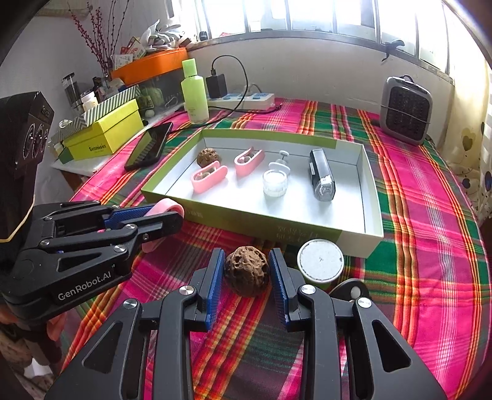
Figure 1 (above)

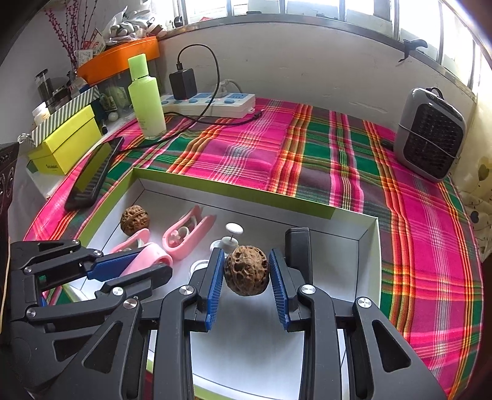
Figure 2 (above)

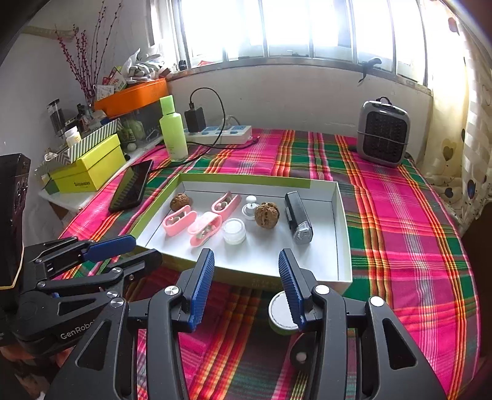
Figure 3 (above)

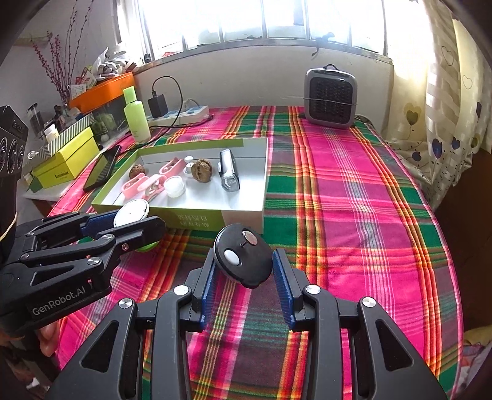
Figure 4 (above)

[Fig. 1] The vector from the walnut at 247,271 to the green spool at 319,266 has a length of 2.0 inches.
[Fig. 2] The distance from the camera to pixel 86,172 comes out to 9.2 inches.
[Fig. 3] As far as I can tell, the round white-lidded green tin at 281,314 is 4.9 inches from the camera.
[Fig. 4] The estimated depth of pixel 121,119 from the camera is 21.4 inches.
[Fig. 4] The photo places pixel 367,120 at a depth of 16.1 inches.
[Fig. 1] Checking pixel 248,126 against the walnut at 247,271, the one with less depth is the walnut at 247,271.
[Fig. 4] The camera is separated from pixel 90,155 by 16.5 inches.
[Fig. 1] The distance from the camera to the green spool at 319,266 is 4.5 inches.
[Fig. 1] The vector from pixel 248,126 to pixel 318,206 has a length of 8.8 inches.
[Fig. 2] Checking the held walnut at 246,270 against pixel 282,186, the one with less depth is the held walnut at 246,270.
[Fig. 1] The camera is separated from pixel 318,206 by 7.4 inches.
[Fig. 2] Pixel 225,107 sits 11.8 inches from the camera.
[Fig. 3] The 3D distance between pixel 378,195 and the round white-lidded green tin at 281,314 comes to 10.0 inches.
